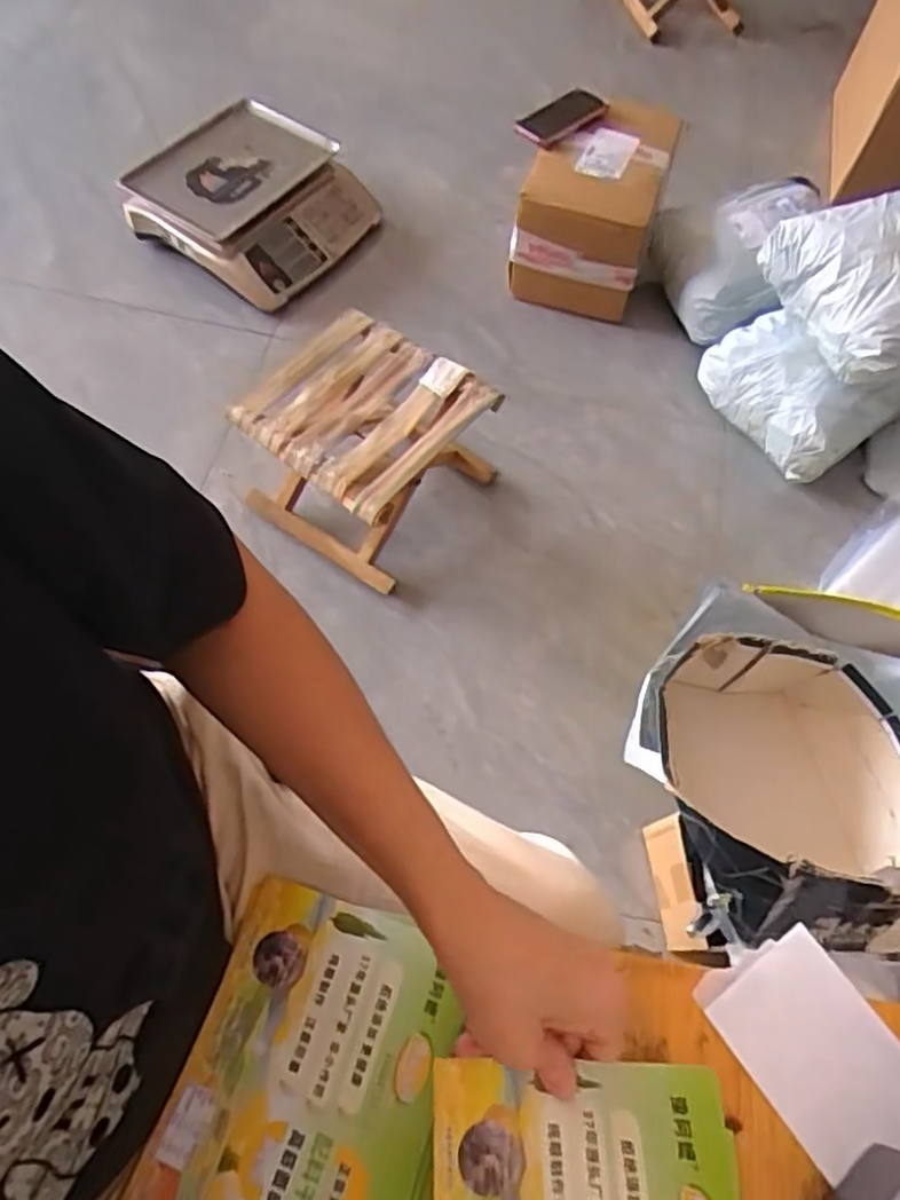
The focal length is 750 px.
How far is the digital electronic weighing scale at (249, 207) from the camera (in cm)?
140.7
